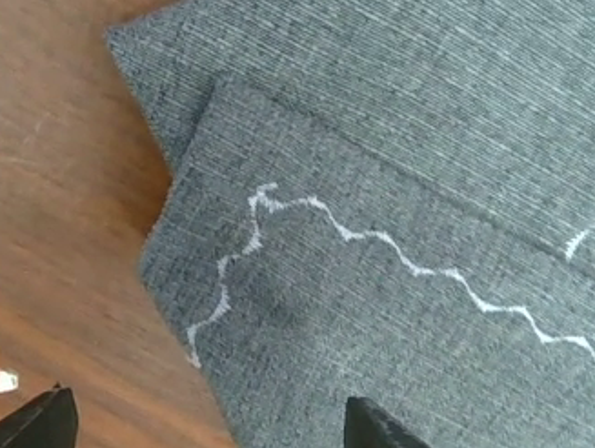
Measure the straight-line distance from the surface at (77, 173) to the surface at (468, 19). Around 0.100 meters.
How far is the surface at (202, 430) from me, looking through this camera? Around 0.205 meters.
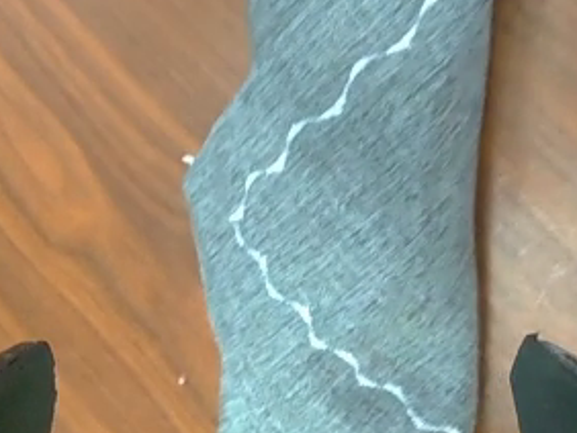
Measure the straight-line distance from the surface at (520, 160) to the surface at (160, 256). Around 0.138 meters.
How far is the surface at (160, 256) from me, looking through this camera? Around 0.301 meters.
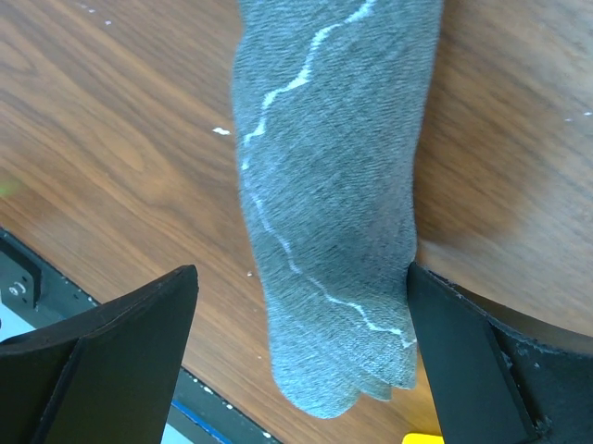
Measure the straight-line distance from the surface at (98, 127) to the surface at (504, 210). Around 0.216 meters.
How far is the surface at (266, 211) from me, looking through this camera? Around 0.136 meters.
